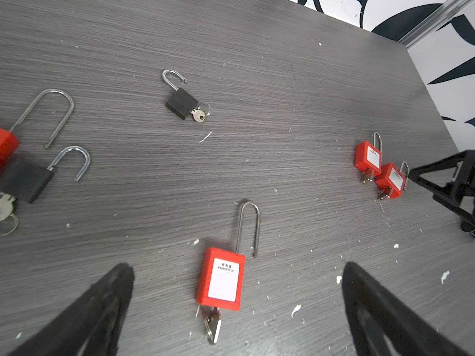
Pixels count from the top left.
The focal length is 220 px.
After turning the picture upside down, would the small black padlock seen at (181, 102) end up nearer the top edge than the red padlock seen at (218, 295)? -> no
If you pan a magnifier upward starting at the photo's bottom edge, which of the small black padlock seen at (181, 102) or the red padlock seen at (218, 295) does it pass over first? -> the red padlock
